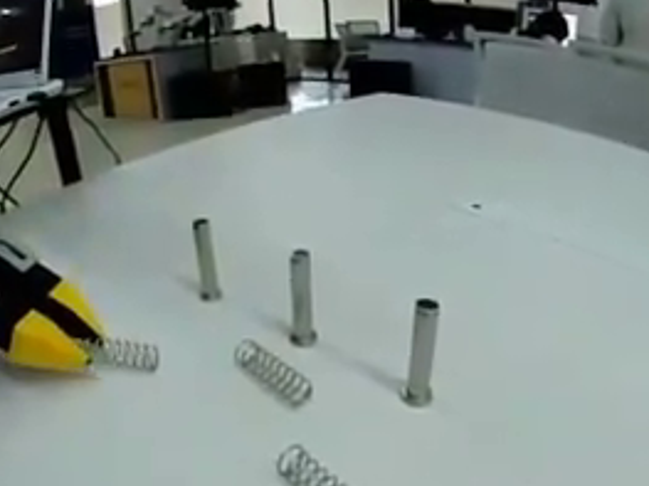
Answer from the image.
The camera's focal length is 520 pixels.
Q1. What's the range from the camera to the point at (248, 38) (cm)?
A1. About 508.4 centimeters.

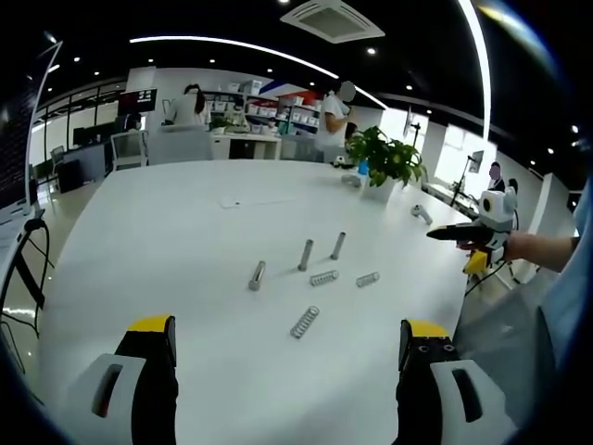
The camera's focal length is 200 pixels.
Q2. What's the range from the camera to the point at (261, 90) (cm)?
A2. About 469.4 centimeters.

